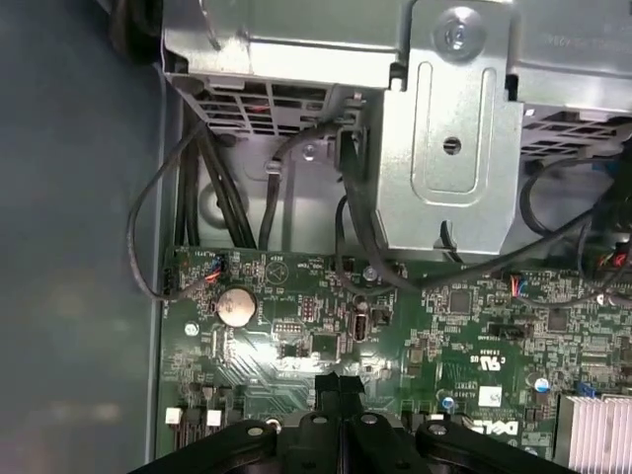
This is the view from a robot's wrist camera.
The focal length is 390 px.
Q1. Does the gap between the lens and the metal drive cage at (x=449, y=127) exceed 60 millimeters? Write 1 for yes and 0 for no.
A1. 1

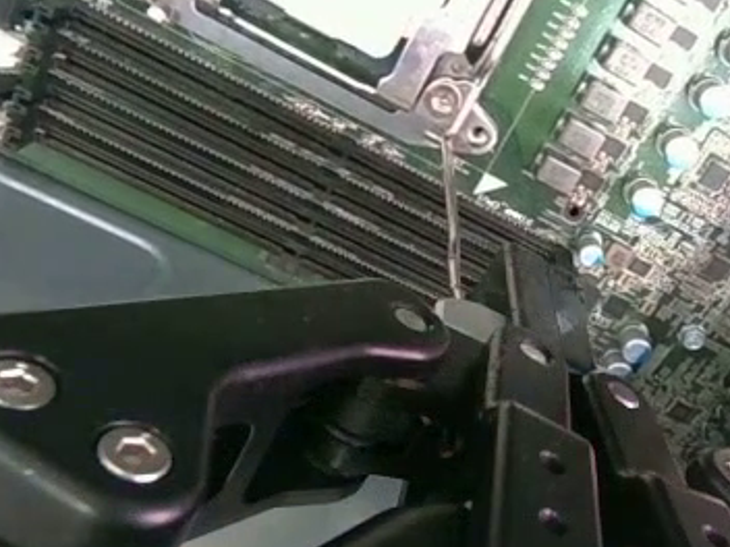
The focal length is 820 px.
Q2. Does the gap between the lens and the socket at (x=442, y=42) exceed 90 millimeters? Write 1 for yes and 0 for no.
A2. 1

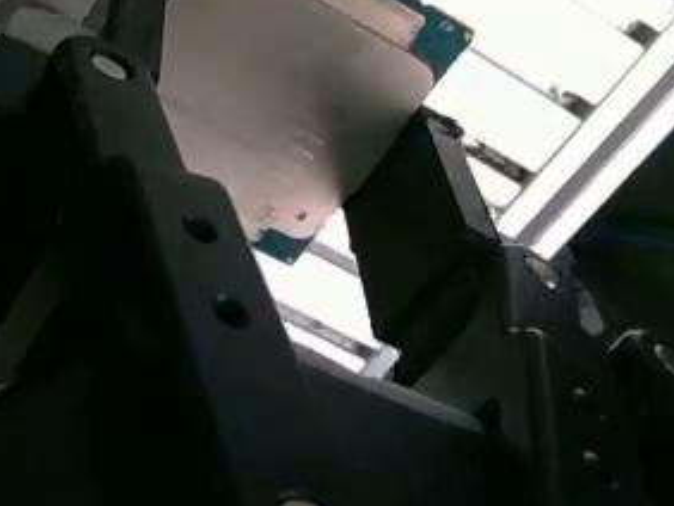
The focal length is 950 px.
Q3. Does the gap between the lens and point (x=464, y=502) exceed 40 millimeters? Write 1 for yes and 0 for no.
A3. 1

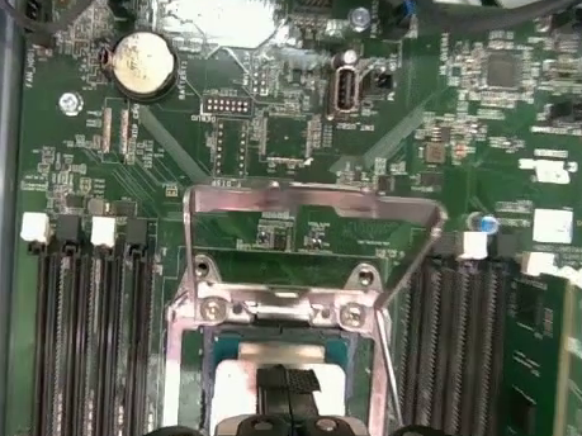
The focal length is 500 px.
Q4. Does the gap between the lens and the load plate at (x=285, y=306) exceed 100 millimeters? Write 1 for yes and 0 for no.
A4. 1

